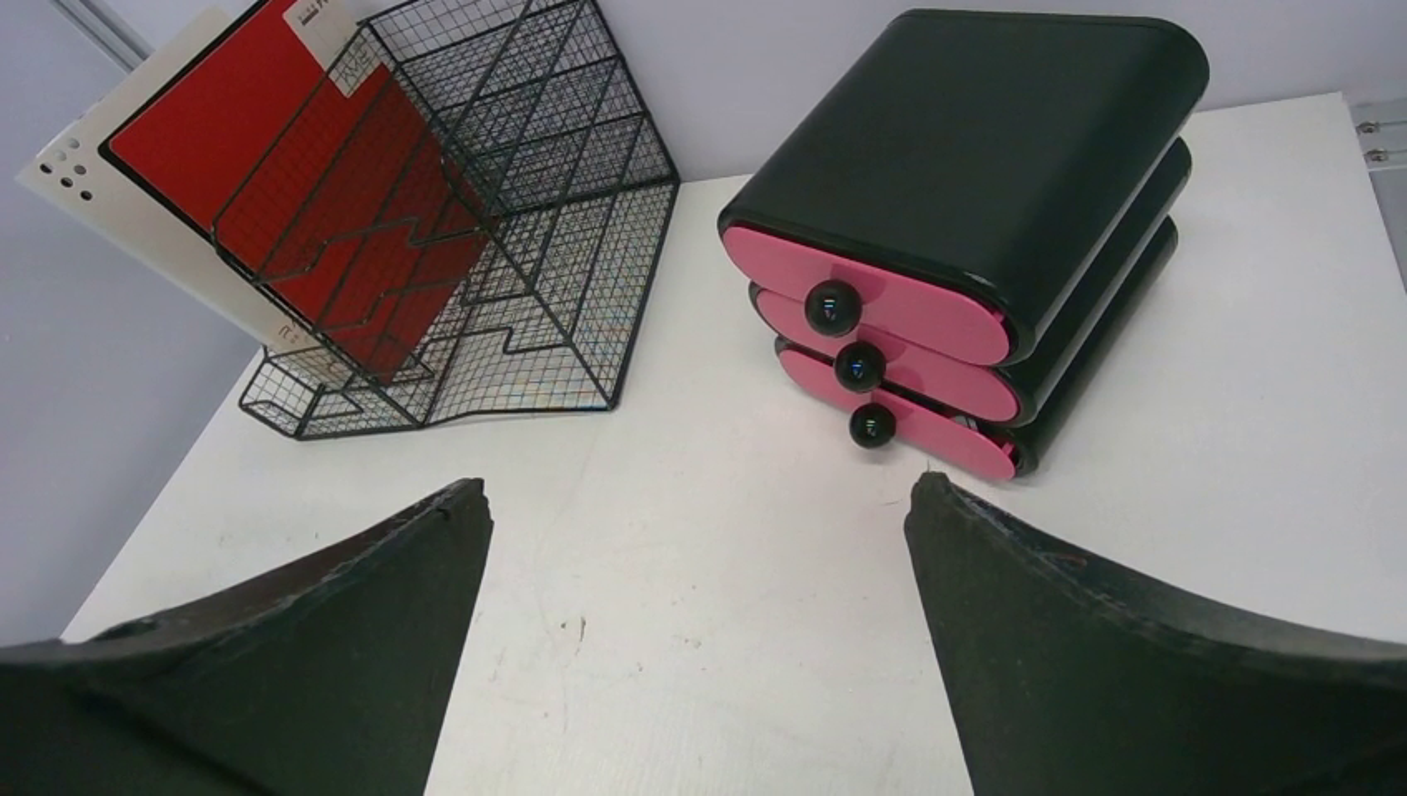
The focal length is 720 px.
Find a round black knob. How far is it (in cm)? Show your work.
Pixel: (833, 299)
Endpoints: (805, 308), (860, 308)
Size in the image = 860 - 805 = 55 px
Real size ~ 2.8 cm
Depth = focal length * real size / size in the image = 720 * 2.8 / 55 = 36.7 cm
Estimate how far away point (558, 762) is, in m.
0.455
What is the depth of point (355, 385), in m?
0.769
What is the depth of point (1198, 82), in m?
0.356
